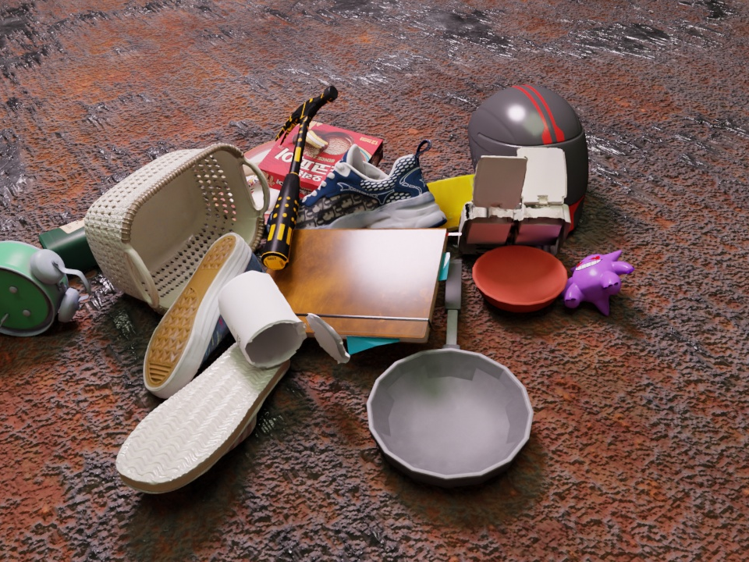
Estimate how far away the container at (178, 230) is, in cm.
99.3
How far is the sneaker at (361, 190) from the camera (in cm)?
99.9
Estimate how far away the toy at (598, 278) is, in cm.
92.7
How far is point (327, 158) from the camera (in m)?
1.100
